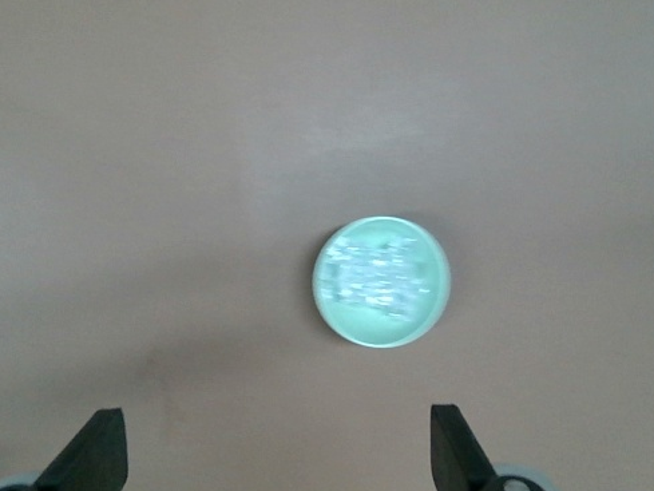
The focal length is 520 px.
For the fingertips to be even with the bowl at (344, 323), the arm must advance 0.37m.
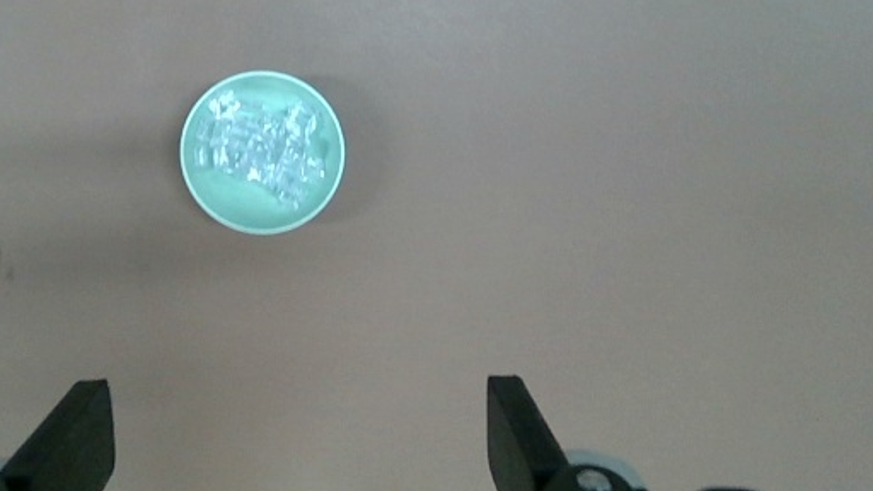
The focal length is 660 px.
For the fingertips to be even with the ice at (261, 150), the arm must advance 0.41m.
